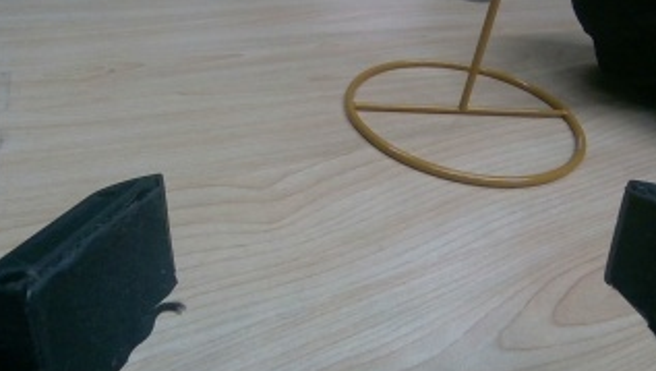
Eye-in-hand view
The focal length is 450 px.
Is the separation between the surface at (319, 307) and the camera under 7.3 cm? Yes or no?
no
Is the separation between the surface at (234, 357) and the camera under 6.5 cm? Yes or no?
no
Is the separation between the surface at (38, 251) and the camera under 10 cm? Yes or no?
yes
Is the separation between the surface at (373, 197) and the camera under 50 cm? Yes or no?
yes
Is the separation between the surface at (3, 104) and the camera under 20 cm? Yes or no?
no
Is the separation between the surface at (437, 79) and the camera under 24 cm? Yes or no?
no
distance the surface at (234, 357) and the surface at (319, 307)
3.6 cm
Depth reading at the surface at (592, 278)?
19.4 cm
